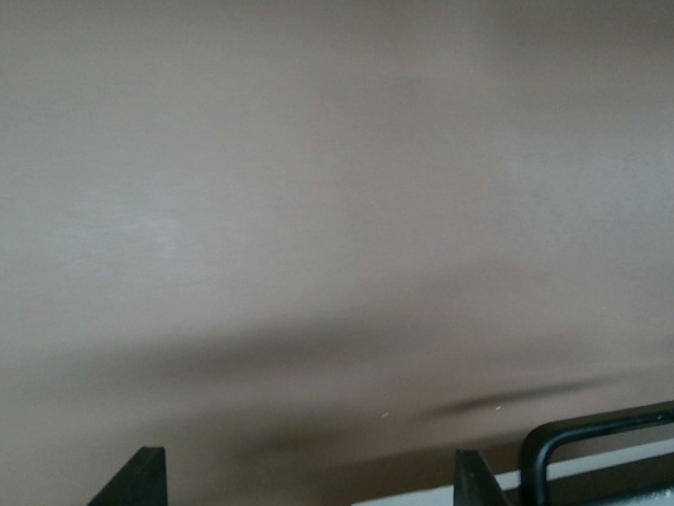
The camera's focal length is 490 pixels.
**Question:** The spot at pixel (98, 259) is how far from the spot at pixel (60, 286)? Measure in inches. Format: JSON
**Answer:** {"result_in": 1.0}

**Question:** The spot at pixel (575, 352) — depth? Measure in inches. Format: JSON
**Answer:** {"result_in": 16.0}

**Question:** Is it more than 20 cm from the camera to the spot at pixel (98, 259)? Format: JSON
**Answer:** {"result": true}

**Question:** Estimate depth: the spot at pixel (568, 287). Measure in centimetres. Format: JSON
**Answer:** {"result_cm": 40.5}

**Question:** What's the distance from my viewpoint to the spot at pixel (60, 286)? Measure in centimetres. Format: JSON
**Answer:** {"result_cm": 29.0}

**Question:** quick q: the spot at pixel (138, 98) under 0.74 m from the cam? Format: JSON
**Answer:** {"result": true}

